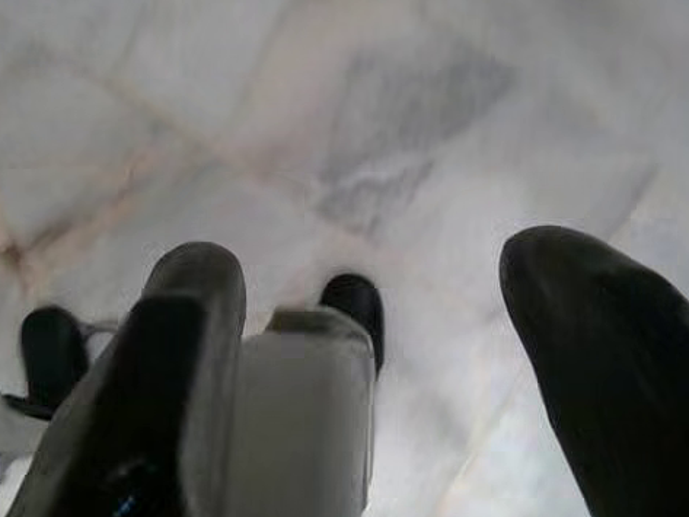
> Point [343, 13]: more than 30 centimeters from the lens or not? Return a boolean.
True
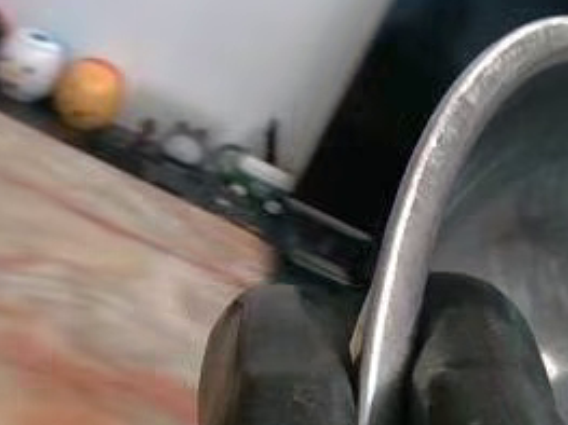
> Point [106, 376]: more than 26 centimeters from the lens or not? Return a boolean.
True
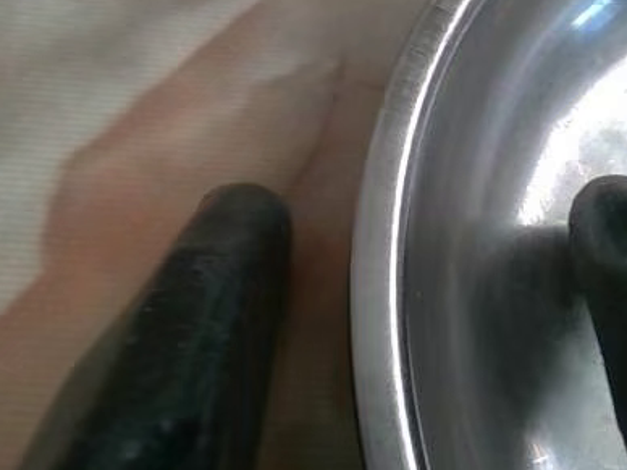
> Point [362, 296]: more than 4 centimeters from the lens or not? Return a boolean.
True
